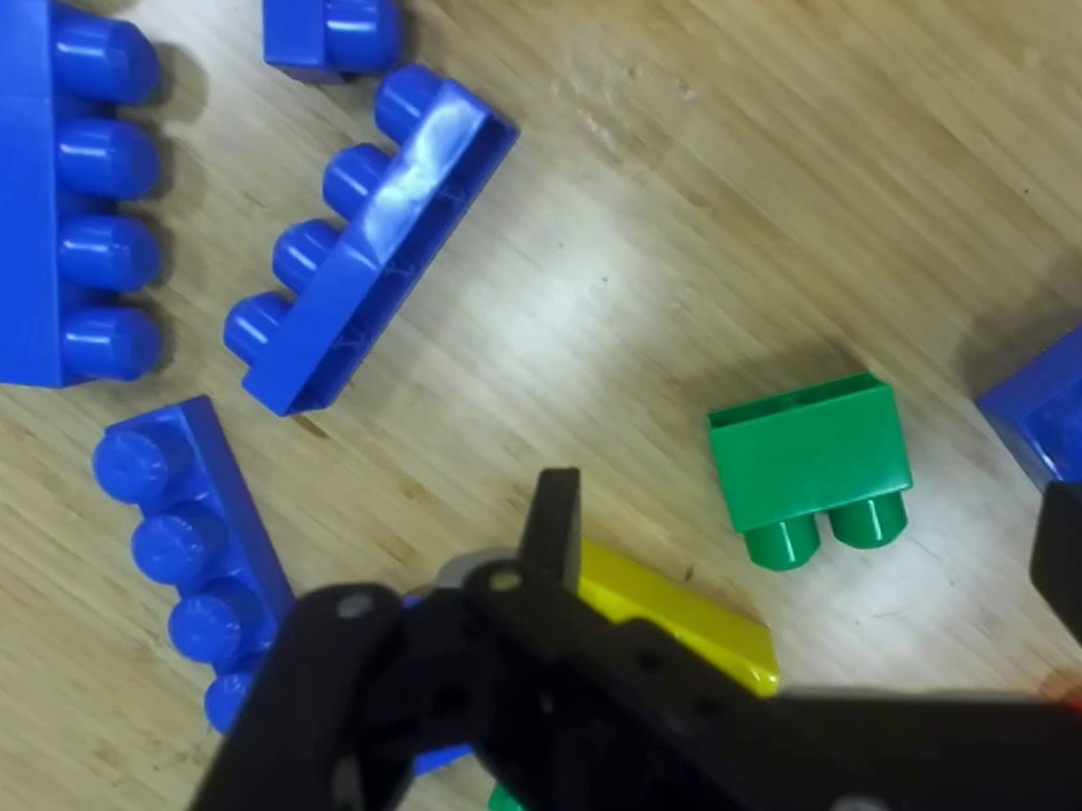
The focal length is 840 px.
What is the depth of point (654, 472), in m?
0.328
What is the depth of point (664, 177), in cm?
30.4
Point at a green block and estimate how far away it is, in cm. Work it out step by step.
Location: (808, 443)
Edges: (725, 497), (905, 450)
Apparent size = √((905 - 725)² + (497 - 450)²) = 186 px
True size ≈ 6.3 cm
Depth = focal length × true size / apparent size = 840 × 6.3 / 186 = 28.5 cm
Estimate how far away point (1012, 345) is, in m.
0.312
